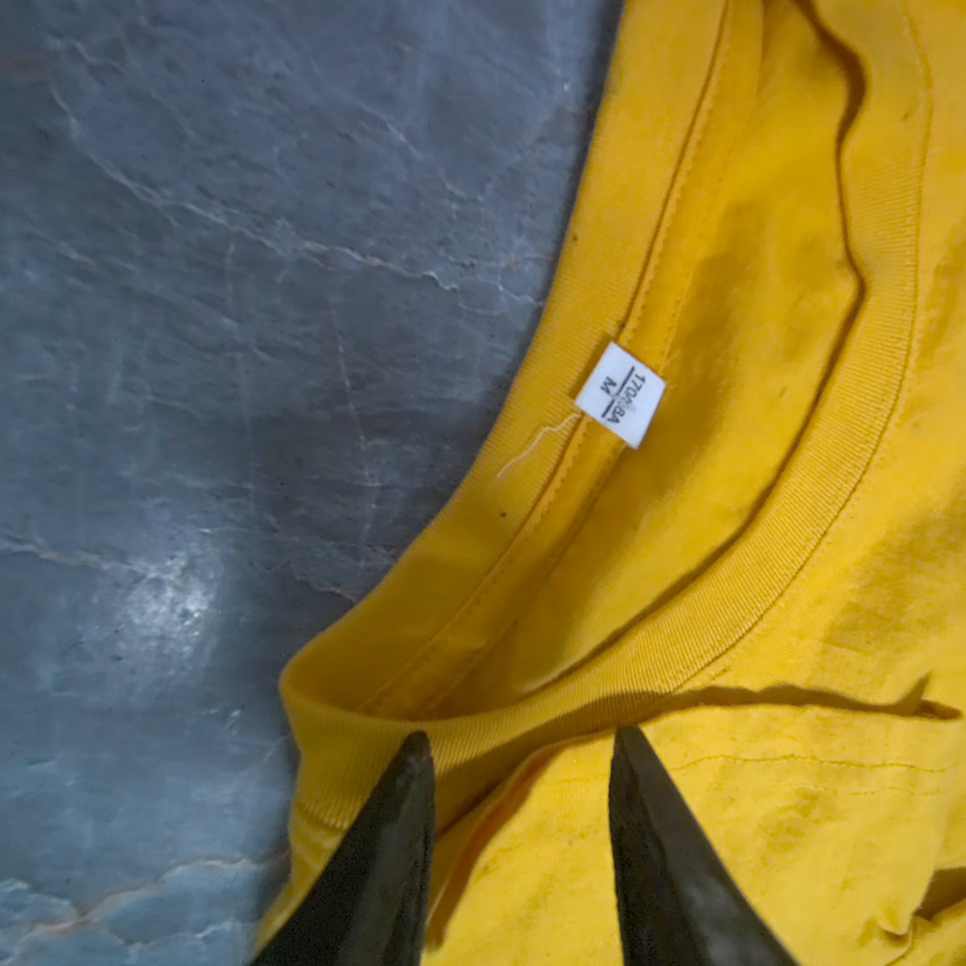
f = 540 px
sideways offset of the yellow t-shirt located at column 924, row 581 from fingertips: 0.105 meters to the right
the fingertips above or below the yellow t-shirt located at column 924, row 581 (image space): below
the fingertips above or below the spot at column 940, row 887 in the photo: above
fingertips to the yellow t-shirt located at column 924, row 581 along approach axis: 0.051 meters
